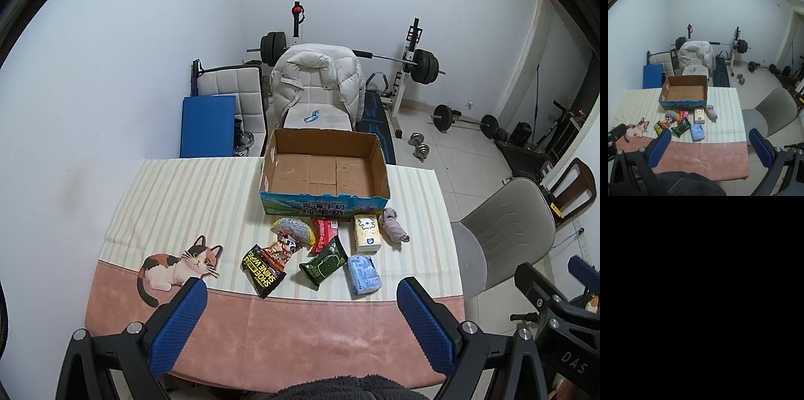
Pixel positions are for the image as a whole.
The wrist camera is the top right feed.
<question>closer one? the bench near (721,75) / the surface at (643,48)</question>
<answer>The closer one is the surface at (643,48).</answer>
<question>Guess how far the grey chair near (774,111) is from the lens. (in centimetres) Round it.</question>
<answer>79 centimetres from the camera.</answer>
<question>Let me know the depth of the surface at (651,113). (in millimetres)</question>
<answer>I'd say 660 millimetres.</answer>
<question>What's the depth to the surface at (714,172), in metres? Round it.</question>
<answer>Roughly 0.42 metres.</answer>
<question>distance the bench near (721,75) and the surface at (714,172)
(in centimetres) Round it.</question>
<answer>Estimated: 172 centimetres.</answer>
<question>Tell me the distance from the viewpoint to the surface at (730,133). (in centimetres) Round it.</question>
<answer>The camera is 57 centimetres from the surface at (730,133).</answer>
